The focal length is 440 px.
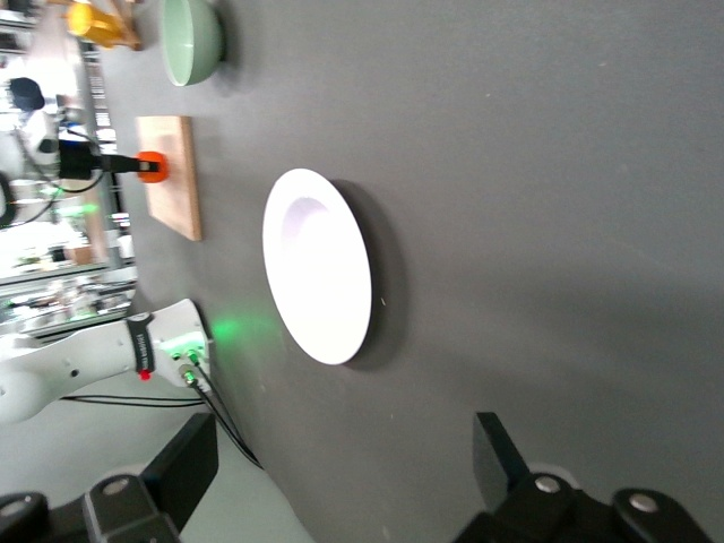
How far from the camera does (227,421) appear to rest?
97.5cm

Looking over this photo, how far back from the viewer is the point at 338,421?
57.4 cm

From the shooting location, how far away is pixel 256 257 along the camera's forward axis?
2.234 ft

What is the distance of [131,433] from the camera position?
0.930m

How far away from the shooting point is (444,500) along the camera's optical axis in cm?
43.2

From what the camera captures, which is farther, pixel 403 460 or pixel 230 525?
pixel 230 525

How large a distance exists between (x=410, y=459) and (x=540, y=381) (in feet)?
0.666

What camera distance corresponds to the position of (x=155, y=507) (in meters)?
0.096

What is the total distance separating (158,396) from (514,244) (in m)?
1.005

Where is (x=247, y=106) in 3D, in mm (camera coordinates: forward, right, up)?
(606, -164, 231)

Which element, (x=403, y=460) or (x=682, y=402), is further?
(x=403, y=460)

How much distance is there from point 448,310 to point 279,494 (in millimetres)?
616

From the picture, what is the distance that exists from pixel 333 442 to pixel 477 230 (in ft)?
1.287

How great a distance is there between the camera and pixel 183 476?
0.124 meters

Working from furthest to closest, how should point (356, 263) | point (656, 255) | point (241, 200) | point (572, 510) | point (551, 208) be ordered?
point (241, 200)
point (356, 263)
point (551, 208)
point (656, 255)
point (572, 510)

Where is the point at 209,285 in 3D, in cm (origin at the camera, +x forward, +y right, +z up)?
(88.4, -31.4, -2.5)

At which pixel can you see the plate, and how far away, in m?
(319, 264), 0.514 m

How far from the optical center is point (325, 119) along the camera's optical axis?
0.467 metres
